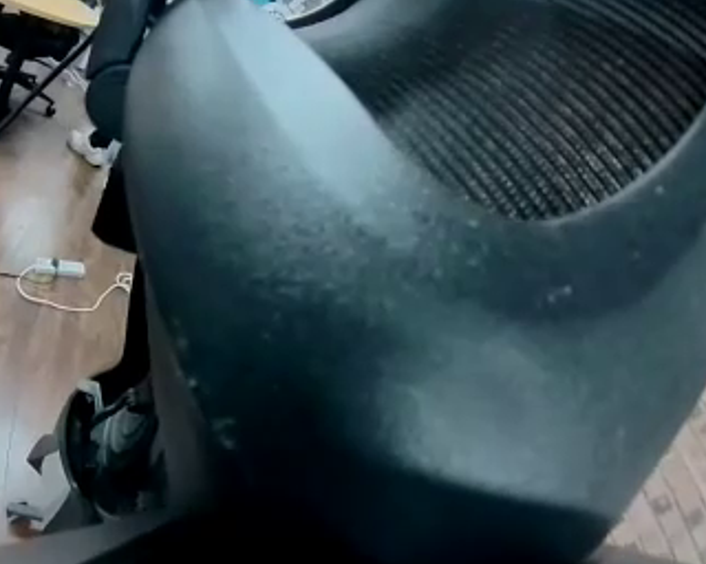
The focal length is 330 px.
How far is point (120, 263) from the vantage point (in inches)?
53.44

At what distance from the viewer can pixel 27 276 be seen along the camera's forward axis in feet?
3.13

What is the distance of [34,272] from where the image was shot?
98.6 centimetres

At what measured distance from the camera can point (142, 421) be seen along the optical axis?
0.28 meters

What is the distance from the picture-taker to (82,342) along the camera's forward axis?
983 mm
